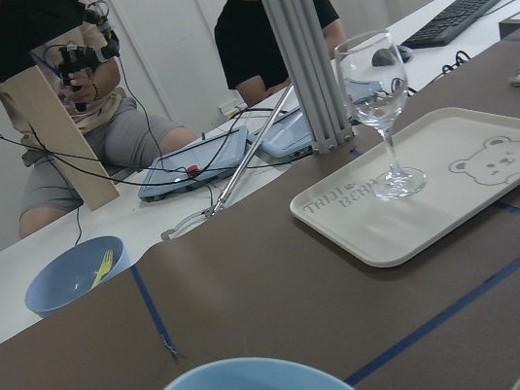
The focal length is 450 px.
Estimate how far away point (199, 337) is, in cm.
52.6
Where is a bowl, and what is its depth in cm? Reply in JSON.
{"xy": [65, 279], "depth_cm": 86.1}
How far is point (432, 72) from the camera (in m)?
1.093
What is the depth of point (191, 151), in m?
1.236
